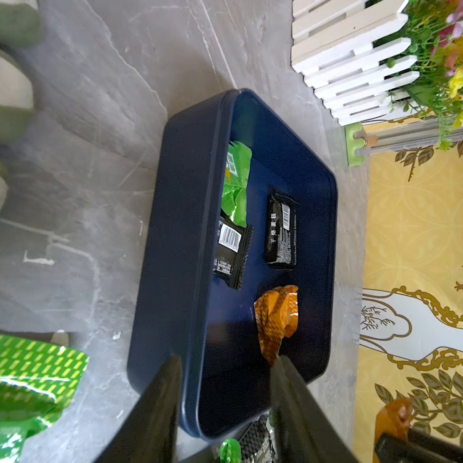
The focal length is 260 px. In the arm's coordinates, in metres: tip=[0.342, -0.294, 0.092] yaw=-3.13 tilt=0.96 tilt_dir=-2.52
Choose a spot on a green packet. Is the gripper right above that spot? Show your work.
Green packet: at (235, 180)
Spot straight below the gripper: (110, 319)
Error right in the picture ≈ 0.086 m
Error up in the picture ≈ 0.085 m
Picture right, in the arm's axes = (cos(yaw), sin(yaw)) = (cos(-3.13), sin(-3.13)) = (-1.000, -0.012)
Picture up, in the arm's axes = (-sin(yaw), cos(yaw)) = (0.012, -1.000)
Move = error right × picture right + error up × picture up = 0.086 × (-1.000, -0.012) + 0.085 × (0.012, -1.000) = (-0.085, -0.086) m
Target = tip + move = (0.342, -0.294) + (-0.085, -0.086) = (0.257, -0.380) m
Distance to move = √((-0.085)² + (-0.086)²) = 0.121 m
Lined up (within 0.02 m)? 0.121 ≥ 0.02, so no
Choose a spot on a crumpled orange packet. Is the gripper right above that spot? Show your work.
Crumpled orange packet: at (276, 316)
Spot straight below the gripper: (110, 319)
Error right in the picture ≈ 0.143 m
Error up in the picture ≈ -0.027 m
Picture right, in the arm's axes = (cos(yaw), sin(yaw)) = (cos(-3.13), sin(-3.13)) = (-1.000, -0.012)
Picture up, in the arm's axes = (-sin(yaw), cos(yaw)) = (0.012, -1.000)
Move = error right × picture right + error up × picture up = 0.143 × (-1.000, -0.012) + (-0.027) × (0.012, -1.000) = (-0.143, 0.025) m
Target = tip + move = (0.342, -0.294) + (-0.143, 0.025) = (0.199, -0.269) m
Distance to move = √((-0.143)² + 0.025²) = 0.145 m
Lined up (within 0.02 m)? 0.145 ≥ 0.02, so no
